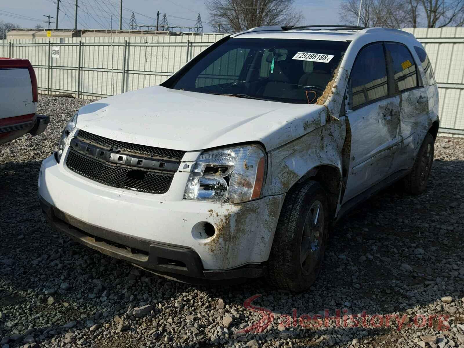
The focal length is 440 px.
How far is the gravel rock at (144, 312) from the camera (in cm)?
282.8
